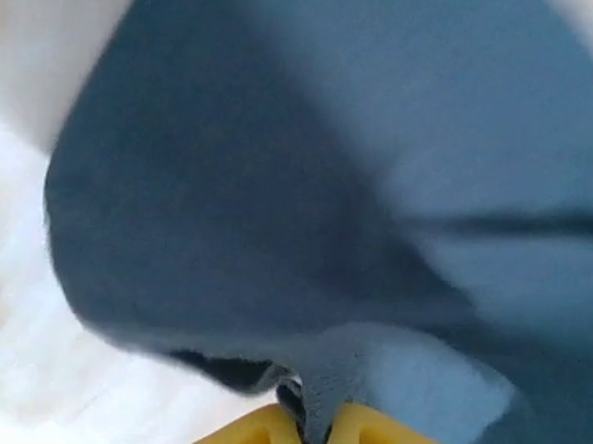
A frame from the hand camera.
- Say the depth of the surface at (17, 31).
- 0.174m, roughly.
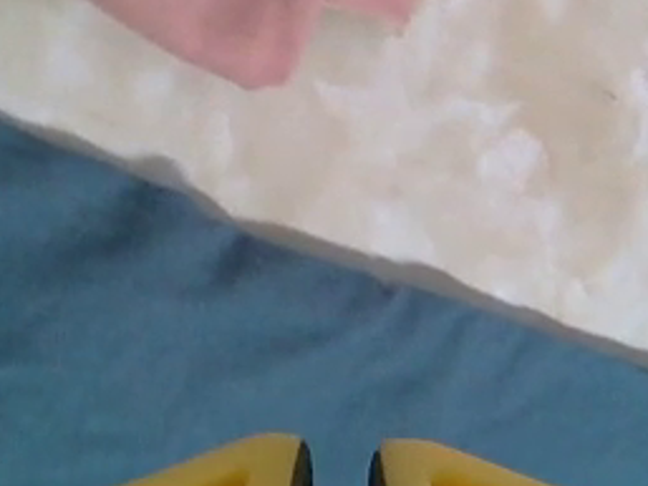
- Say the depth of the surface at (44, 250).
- 0.158m, roughly.
